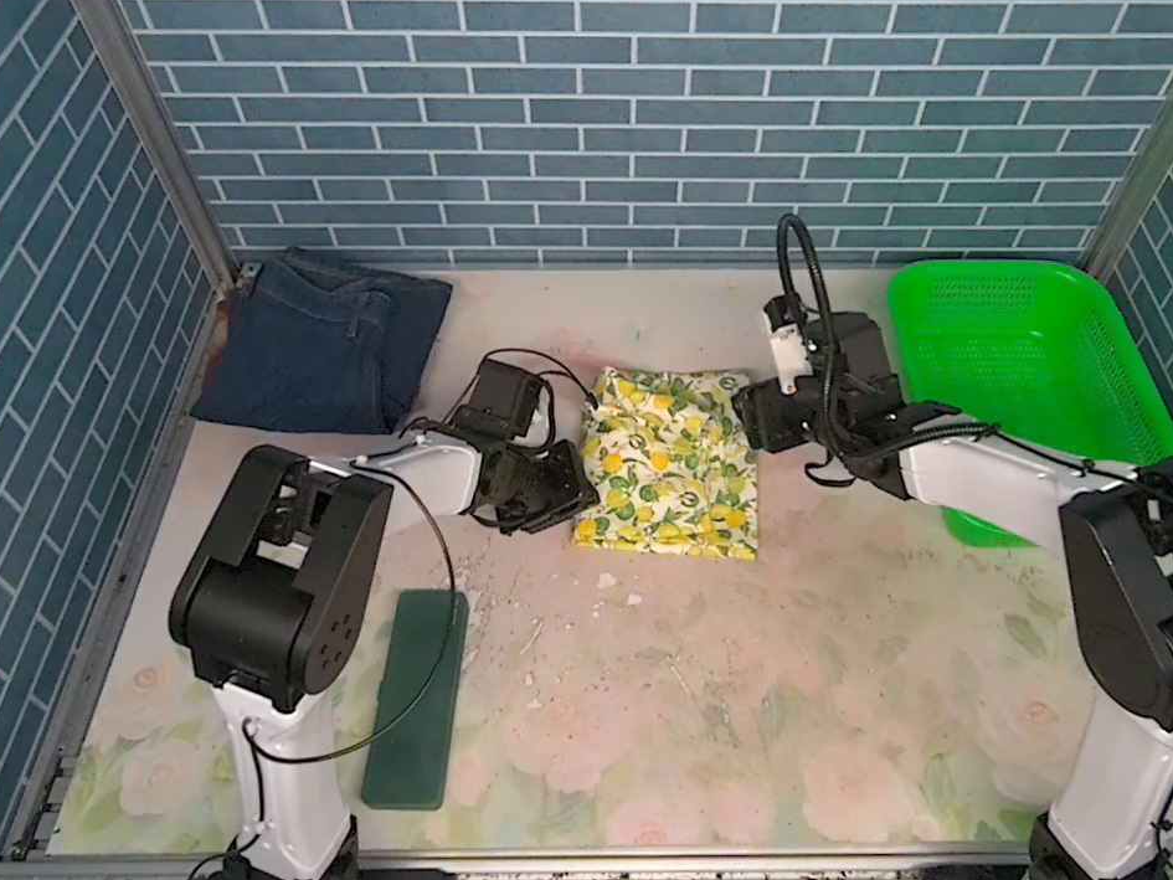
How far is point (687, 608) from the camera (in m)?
0.93
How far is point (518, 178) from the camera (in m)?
1.17
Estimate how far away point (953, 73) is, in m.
1.05
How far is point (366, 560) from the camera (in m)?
0.55
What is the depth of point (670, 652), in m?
0.90
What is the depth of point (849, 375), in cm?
76.8
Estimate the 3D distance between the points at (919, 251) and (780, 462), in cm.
41.0
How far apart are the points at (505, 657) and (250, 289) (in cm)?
53.6
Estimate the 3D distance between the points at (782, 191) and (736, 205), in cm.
6.2
